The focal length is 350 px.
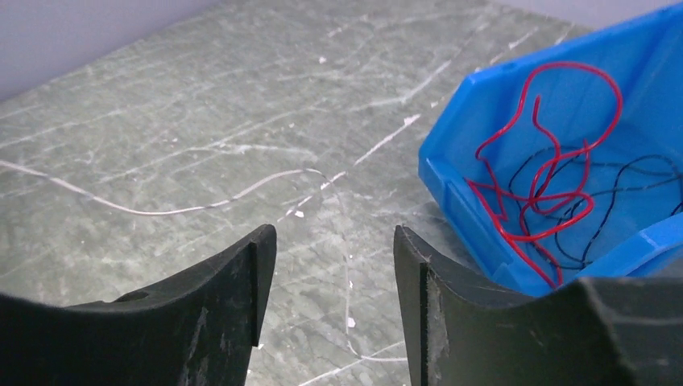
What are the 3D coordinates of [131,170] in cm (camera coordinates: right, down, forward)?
(-24.7, -2.3, 39.6)

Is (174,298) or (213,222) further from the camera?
(213,222)

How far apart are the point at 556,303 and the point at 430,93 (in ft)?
1.321

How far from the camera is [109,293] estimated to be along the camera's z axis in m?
0.301

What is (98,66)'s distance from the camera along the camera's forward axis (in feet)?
1.854

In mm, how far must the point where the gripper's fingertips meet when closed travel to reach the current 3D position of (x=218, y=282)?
69

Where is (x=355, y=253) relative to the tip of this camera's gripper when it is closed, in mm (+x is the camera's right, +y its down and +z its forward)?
(12, 34, 145)

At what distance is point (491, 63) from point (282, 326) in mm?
388

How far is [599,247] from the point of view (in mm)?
266

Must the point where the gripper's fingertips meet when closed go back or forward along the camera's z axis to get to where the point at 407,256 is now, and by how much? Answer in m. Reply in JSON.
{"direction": "back", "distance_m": 0.036}

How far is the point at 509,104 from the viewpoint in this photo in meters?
0.264

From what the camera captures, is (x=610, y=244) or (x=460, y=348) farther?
(x=610, y=244)

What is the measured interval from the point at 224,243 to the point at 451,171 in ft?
0.682

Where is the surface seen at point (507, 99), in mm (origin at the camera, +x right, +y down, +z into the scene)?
(119, -69, 260)

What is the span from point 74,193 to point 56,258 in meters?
0.086

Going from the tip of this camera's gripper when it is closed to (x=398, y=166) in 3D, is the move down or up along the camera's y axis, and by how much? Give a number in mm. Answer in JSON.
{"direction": "up", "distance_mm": 44}

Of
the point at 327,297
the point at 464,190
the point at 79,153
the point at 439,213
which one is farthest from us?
the point at 79,153

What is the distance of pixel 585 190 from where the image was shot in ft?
0.982

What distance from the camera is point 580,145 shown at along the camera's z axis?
12.96 inches

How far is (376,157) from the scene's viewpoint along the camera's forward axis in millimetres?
360

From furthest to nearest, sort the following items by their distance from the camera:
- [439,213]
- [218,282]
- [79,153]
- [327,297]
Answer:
1. [79,153]
2. [439,213]
3. [327,297]
4. [218,282]

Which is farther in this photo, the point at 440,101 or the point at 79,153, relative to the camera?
the point at 79,153

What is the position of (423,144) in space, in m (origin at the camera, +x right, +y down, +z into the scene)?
(0.060, -0.037, 0.277)

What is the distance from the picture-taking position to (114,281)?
0.308 metres

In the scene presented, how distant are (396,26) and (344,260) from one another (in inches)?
15.32

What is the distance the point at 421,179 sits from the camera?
0.301 metres
